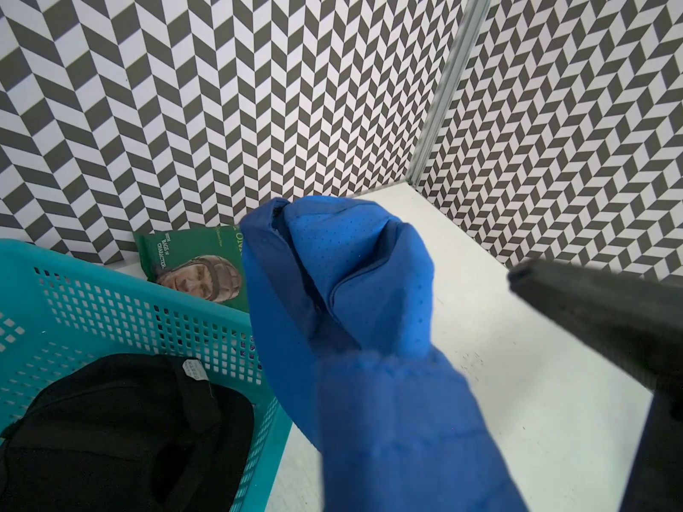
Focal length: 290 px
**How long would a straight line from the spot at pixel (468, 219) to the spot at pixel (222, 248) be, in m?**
0.589 m.

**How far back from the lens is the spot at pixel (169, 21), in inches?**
13.3 in.

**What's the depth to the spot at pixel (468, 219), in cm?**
73.4 cm.

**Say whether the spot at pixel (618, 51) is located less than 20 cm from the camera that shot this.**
No.

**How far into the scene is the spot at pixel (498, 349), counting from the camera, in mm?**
489 mm.

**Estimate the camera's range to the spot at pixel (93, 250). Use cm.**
43.6 cm.

